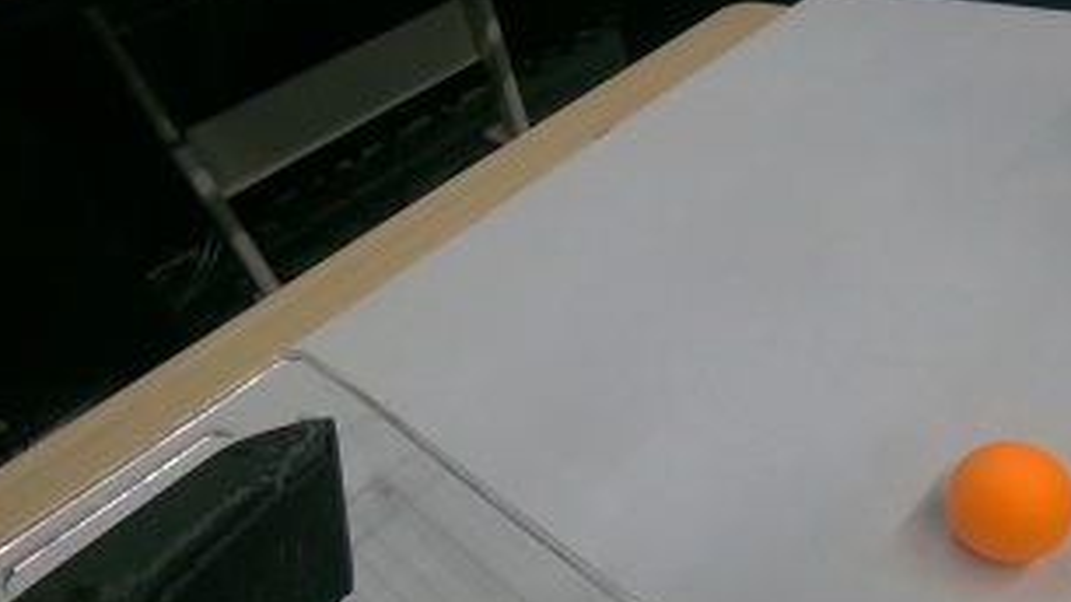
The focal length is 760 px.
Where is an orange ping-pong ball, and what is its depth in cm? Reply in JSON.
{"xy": [1009, 491], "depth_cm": 24.3}
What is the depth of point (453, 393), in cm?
37.3
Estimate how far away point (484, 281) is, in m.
0.43
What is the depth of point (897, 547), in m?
0.28
